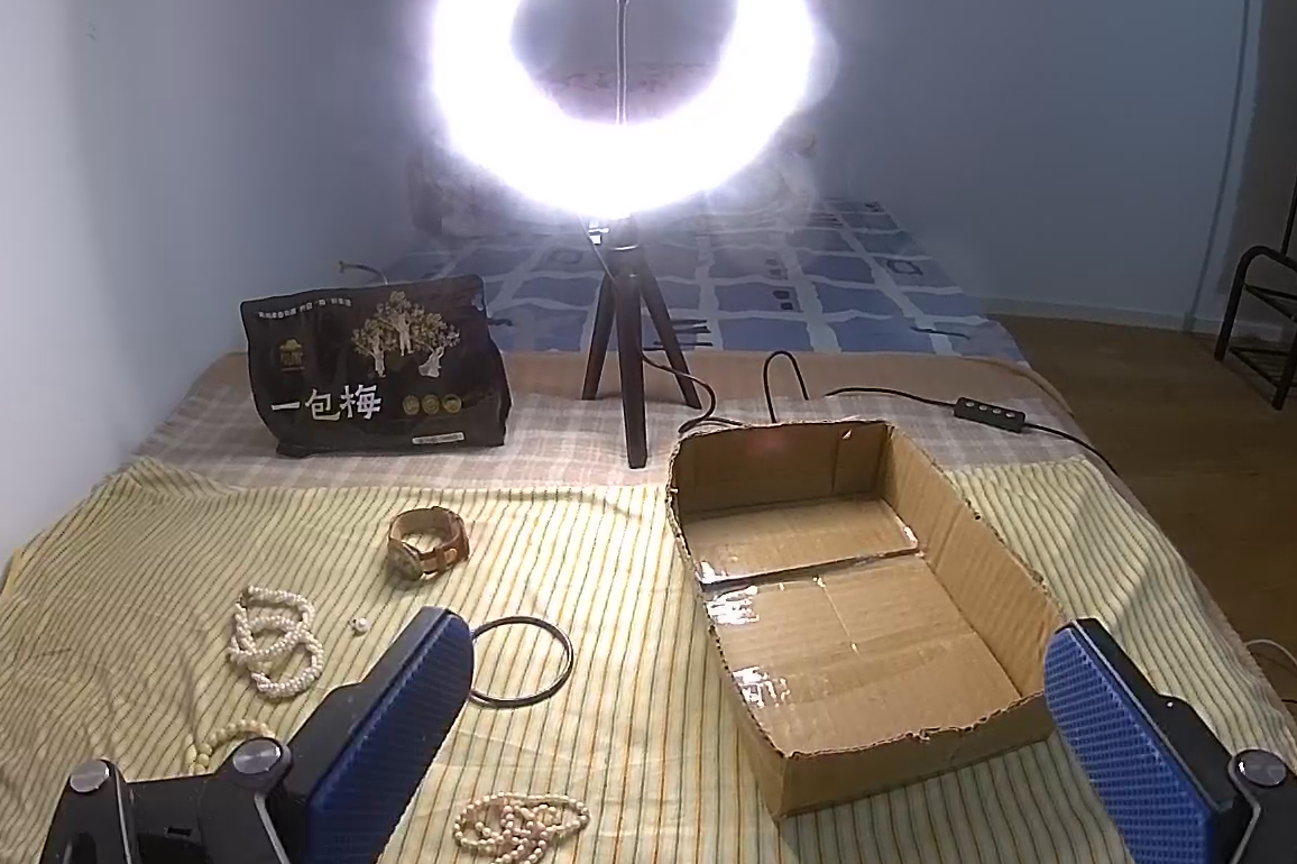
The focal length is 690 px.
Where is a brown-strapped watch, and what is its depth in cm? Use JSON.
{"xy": [439, 525], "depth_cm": 46.0}
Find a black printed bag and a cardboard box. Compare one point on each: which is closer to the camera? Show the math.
Black printed bag: pixel (364, 368), depth ≈ 52.4 cm
Cardboard box: pixel (881, 632), depth ≈ 39.6 cm
Comparison: 39.6 < 52.4
Closer to the camera: cardboard box
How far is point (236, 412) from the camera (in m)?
0.589
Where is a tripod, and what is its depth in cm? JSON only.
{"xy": [625, 287], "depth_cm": 55.2}
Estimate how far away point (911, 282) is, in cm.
111.5
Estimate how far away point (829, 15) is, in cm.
154.7
